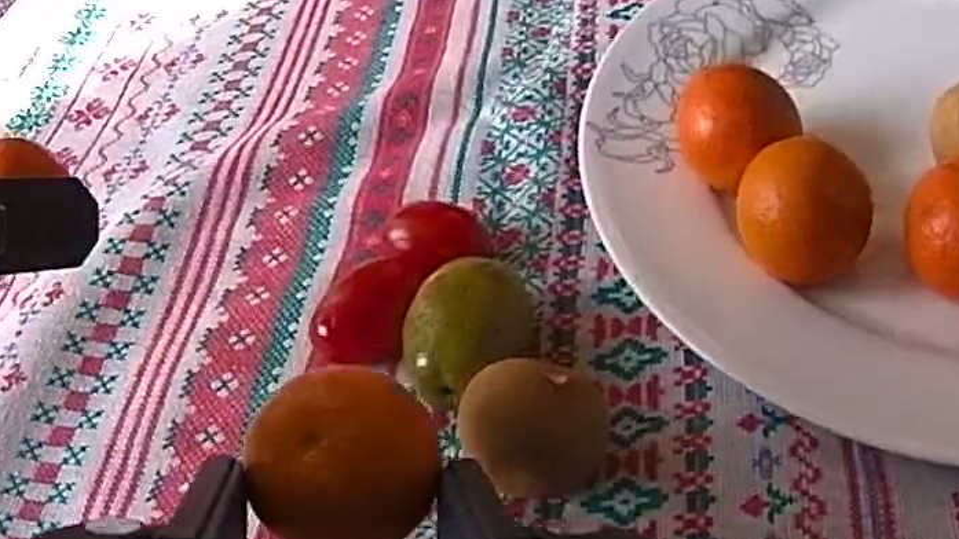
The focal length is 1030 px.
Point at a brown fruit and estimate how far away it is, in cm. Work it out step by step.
Position in the image: (337, 461)
Edges: (274, 531), (410, 395)
Size in pixels = √((410 − 274)² + (531 − 395)²) = 192 px
True size ≈ 2.6 cm
Depth = focal length × true size / size in pixels = 1030 × 2.6 / 192 = 13.9 cm
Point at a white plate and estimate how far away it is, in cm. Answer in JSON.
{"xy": [866, 14], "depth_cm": 26.6}
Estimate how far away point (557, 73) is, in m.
0.286
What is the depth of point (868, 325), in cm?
19.4
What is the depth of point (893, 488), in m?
0.169
